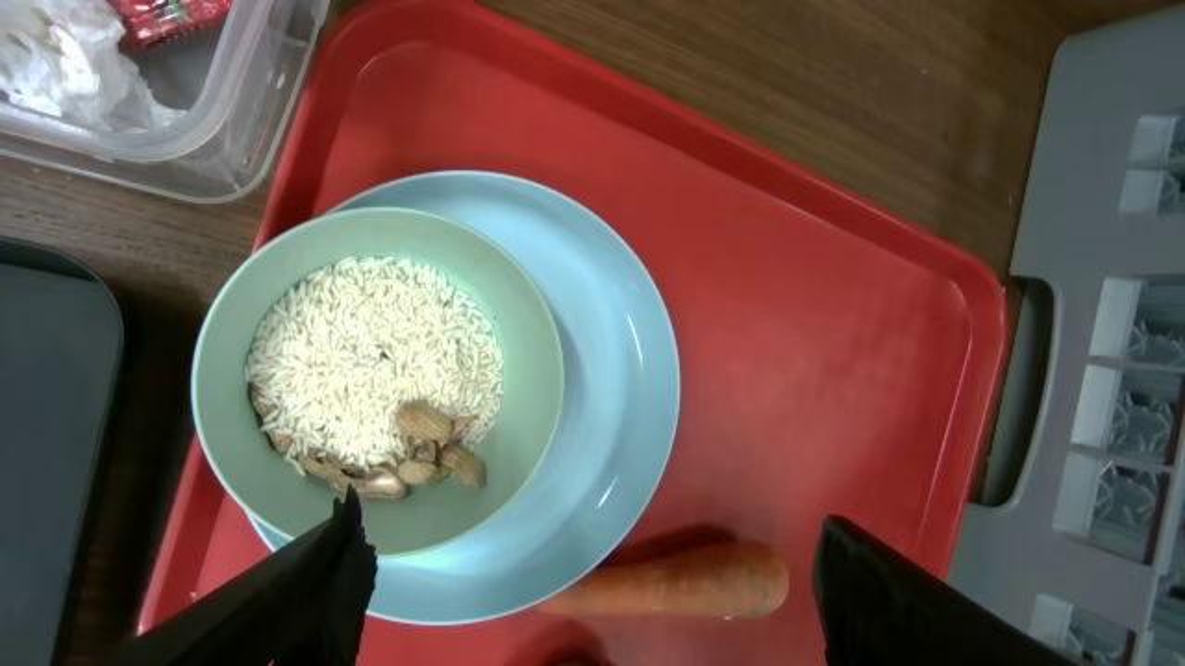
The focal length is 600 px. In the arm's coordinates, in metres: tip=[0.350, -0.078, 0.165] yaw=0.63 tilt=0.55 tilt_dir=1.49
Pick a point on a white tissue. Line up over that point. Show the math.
White tissue: at (71, 80)
Where the gripper would land: (447, 400)
Error right in the image ≈ -0.114 m
Error up in the image ≈ 0.107 m
Image right, in the arm's axes = (cos(yaw), sin(yaw)) = (cos(0.63), sin(0.63)) = (0.808, 0.589)
Image up, in the arm's axes = (-sin(yaw), cos(yaw)) = (-0.589, 0.808)
Move = error right × image right + error up × image up = -0.114 × (0.808, 0.589) + 0.107 × (-0.589, 0.808) = (-0.155, 0.019) m
New position = tip + move = (0.350, -0.078) + (-0.155, 0.019) = (0.195, -0.059) m
Distance to move = √((-0.155)² + 0.019²) = 0.156 m
Lined up to begin with (within 0.02 m)? 0.156 ≥ 0.02, so no
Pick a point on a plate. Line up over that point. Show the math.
Plate: at (484, 576)
Where the gripper would land: (447, 400)
Error right in the image ≈ 0.017 m
Error up in the image ≈ -0.080 m
Image right, in the arm's axes = (cos(yaw), sin(yaw)) = (cos(0.63), sin(0.63)) = (0.808, 0.589)
Image up, in the arm's axes = (-sin(yaw), cos(yaw)) = (-0.589, 0.808)
Move = error right × image right + error up × image up = 0.017 × (0.808, 0.589) + (-0.080) × (-0.589, 0.808) = (0.061, -0.055) m
New position = tip + move = (0.350, -0.078) + (0.061, -0.055) = (0.411, -0.133) m
Distance to move = √(0.061² + (-0.055)²) = 0.082 m
Lined up to begin with (within 0.02 m)? 0.082 ≥ 0.02, so no
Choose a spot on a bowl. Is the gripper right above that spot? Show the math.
Bowl: at (286, 498)
Where the gripper would land: (447, 400)
Error right in the image ≈ -0.057 m
Error up in the image ≈ -0.029 m
Image right, in the arm's axes = (cos(yaw), sin(yaw)) = (cos(0.63), sin(0.63)) = (0.808, 0.589)
Image up, in the arm's axes = (-sin(yaw), cos(yaw)) = (-0.589, 0.808)
Move = error right × image right + error up × image up = -0.057 × (0.808, 0.589) + (-0.029) × (-0.589, 0.808) = (-0.029, -0.057) m
New position = tip + move = (0.350, -0.078) + (-0.029, -0.057) = (0.321, -0.135) m
Distance to move = √((-0.029)² + (-0.057)²) = 0.064 m
Lined up (within 0.02 m)? 0.064 ≥ 0.02, so no
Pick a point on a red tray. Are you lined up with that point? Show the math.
Red tray: at (837, 313)
Where the gripper would land: (447, 400)
Error right in the image ≈ 0.218 m
Error up in the image ≈ 0.034 m
Image right, in the arm's axes = (cos(yaw), sin(yaw)) = (cos(0.63), sin(0.63)) = (0.808, 0.589)
Image up, in the arm's axes = (-sin(yaw), cos(yaw)) = (-0.589, 0.808)
Move = error right × image right + error up × image up = 0.218 × (0.808, 0.589) + 0.034 × (-0.589, 0.808) = (0.156, 0.156) m
New position = tip + move = (0.350, -0.078) + (0.156, 0.156) = (0.506, 0.078) m
Distance to move = √(0.156² + 0.156²) = 0.221 m
Lined up (within 0.02 m)? 0.221 ≥ 0.02, so no
